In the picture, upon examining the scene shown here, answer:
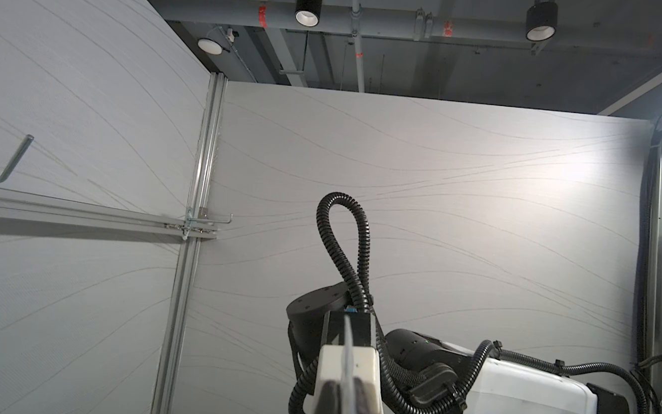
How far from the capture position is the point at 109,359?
0.629 m

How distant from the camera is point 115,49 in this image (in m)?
0.556

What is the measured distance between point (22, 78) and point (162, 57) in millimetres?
282

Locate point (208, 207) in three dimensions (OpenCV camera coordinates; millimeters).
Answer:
(-305, 1, 851)

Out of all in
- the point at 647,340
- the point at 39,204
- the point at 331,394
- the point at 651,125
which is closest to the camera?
the point at 331,394

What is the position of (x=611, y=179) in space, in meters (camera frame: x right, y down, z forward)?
(0.608, -0.055, 0.718)

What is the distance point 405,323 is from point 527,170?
419 mm

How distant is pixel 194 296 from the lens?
32.54 inches

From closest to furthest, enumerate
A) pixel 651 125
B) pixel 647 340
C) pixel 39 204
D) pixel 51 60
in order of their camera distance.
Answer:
pixel 39 204 → pixel 51 60 → pixel 647 340 → pixel 651 125

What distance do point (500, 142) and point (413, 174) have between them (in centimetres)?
20.7

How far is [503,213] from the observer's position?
2.434ft

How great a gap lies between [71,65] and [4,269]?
26.9cm

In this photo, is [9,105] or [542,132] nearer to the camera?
[9,105]

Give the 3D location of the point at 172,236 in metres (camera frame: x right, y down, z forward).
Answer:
(-0.360, 0.063, 0.779)

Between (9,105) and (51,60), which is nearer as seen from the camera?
(9,105)

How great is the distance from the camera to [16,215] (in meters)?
0.377

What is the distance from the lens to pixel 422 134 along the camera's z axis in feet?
2.593

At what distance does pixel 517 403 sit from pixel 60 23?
27.44 inches

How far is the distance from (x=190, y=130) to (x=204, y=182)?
119 millimetres

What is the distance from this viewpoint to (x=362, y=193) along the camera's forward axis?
795 mm

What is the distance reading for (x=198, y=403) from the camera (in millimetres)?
791

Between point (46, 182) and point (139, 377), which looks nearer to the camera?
point (46, 182)

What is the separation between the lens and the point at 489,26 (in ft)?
7.396
